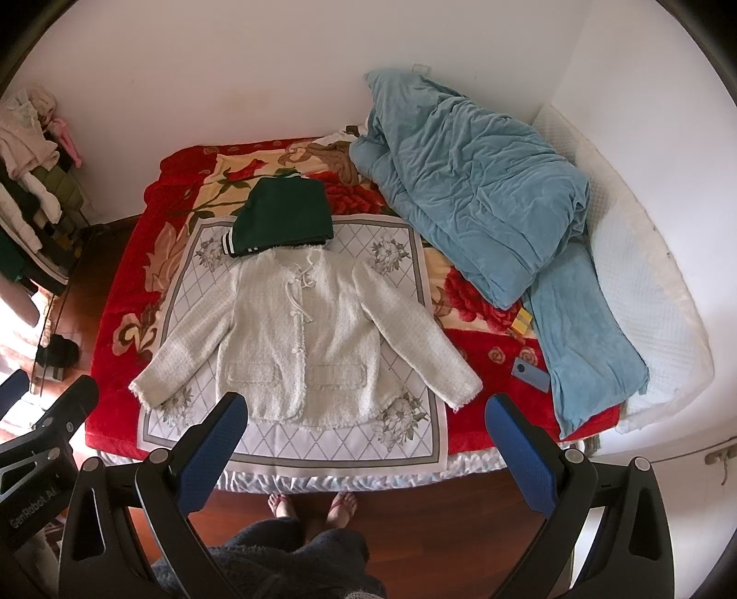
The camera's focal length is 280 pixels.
Give the depth of the surface at (x=568, y=323) relative to the camera. 74.3 cm
Find the depth of the surface at (x=374, y=160). 97.1 cm
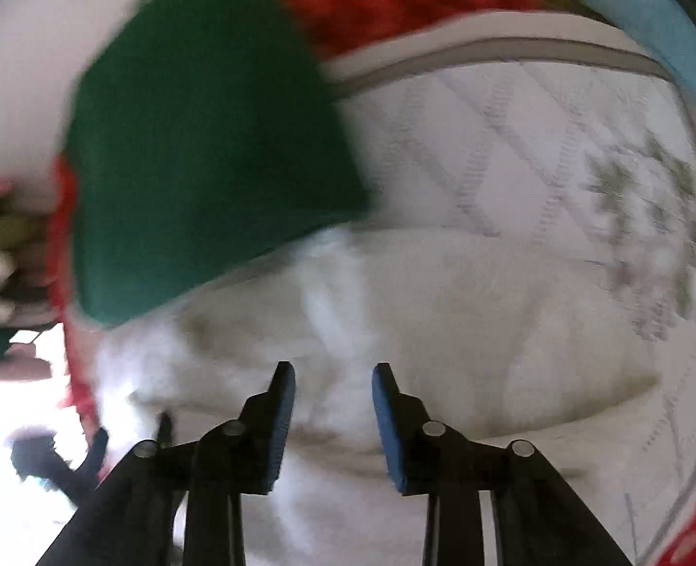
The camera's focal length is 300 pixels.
Give the depth of the surface at (x=230, y=435) relative to the camera. 7.2 cm
Find the depth of the surface at (x=581, y=372). 9.8 cm
